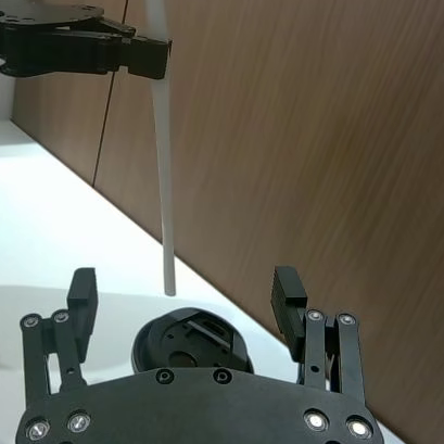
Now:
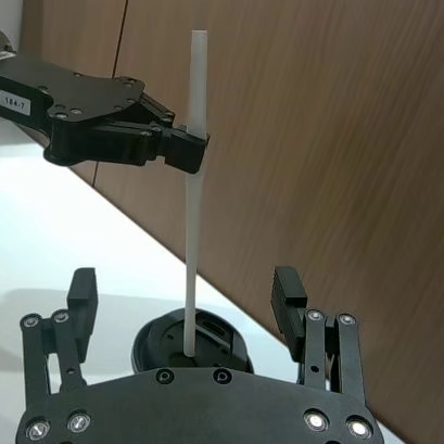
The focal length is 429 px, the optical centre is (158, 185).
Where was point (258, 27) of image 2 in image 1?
[259, 27]
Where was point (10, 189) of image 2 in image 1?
[10, 189]
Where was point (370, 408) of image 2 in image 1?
[370, 408]
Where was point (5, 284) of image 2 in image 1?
[5, 284]
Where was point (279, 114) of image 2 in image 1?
[279, 114]
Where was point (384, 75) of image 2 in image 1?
[384, 74]
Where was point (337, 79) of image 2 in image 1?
[337, 79]
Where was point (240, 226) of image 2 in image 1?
[240, 226]
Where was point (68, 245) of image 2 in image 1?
[68, 245]
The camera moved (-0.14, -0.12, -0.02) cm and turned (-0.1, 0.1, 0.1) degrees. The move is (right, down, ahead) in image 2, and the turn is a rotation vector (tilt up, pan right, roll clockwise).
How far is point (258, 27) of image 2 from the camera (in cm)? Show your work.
Match in image 1: (259, 27)
Lens distortion: small
Corrected for the turn = (259, 27) rotated by (0.1, -0.1, -0.1) degrees = (258, 26)
Shift in y = 26 - 27 = -1 px, too small to triangulate
Estimated depth ~ 47.5 cm
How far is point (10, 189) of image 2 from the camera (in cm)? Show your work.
Match in image 1: (10, 189)
Lens distortion: small
Corrected for the turn = (10, 189) rotated by (0.1, -0.1, -0.1) degrees = (9, 189)
Shift in x = 9 - 10 = -1 px, too small to triangulate
Estimated depth ~ 67.0 cm
